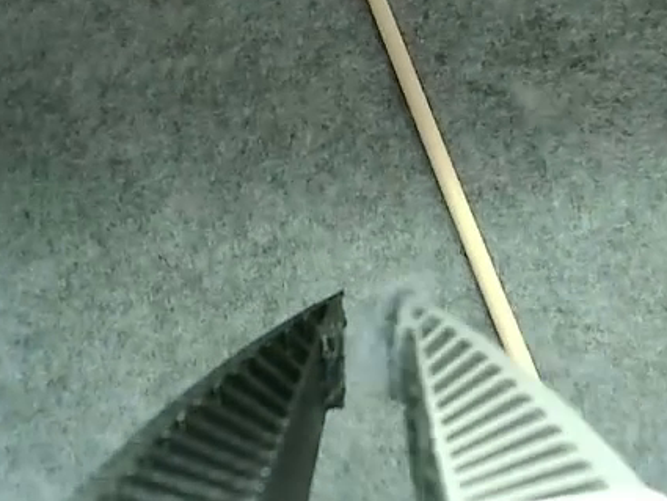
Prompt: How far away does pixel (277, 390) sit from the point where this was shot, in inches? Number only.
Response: 4.3

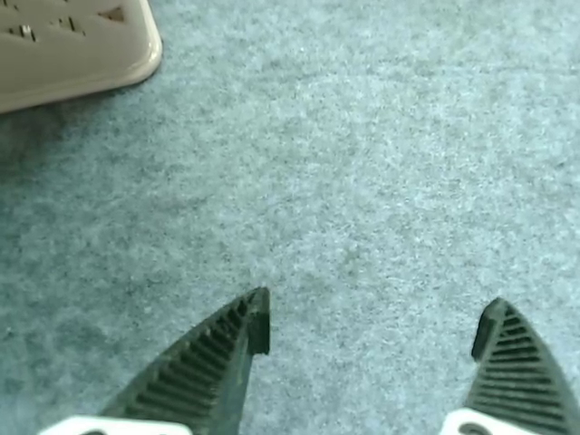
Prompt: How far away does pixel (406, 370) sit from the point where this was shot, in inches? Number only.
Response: 6.2

